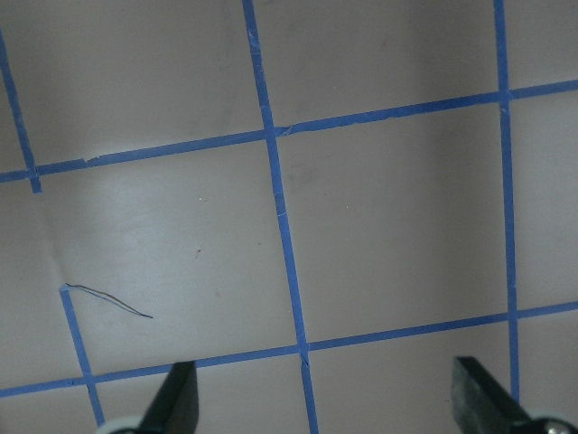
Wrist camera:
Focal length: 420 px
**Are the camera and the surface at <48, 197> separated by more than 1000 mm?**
No

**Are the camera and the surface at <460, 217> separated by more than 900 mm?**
No

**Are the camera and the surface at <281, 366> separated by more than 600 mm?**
No

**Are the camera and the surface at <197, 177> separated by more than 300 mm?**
Yes

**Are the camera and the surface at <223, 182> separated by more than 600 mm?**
No

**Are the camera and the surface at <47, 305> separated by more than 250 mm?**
Yes

